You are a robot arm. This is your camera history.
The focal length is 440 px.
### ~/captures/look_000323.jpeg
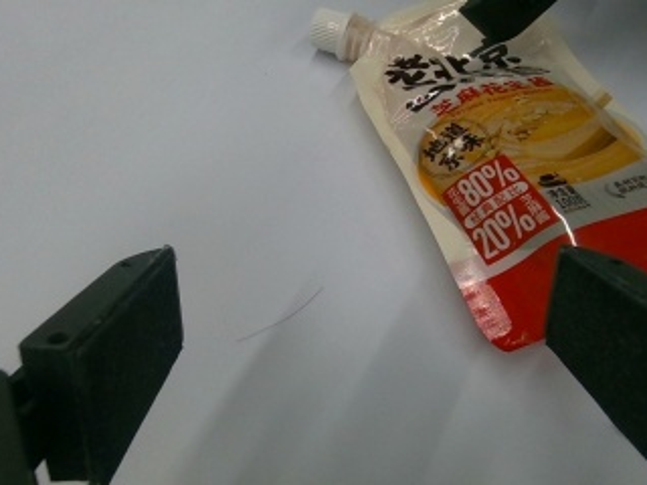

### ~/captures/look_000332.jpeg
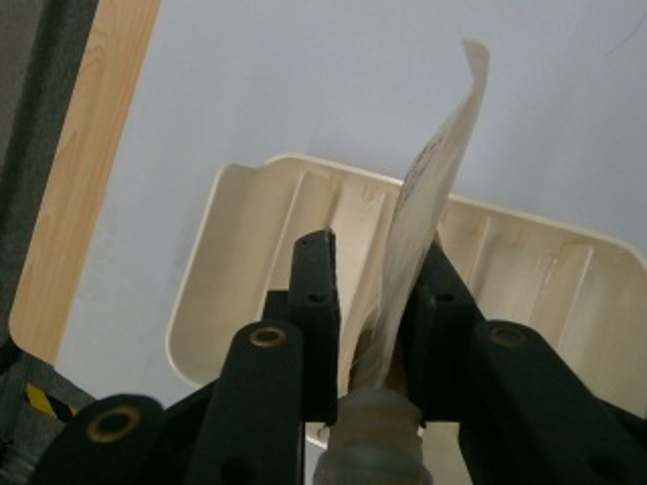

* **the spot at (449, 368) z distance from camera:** 3in.
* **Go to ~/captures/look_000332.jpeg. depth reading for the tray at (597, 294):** 10in.
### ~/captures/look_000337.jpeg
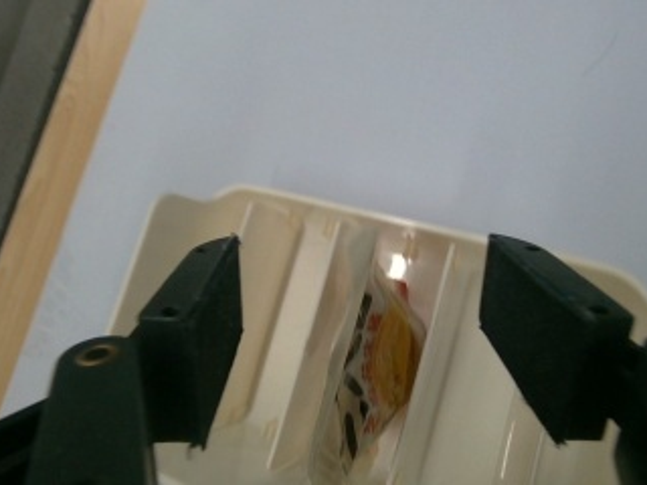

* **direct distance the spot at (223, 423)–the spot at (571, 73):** 11in.
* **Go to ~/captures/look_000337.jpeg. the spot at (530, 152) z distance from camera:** 10in.
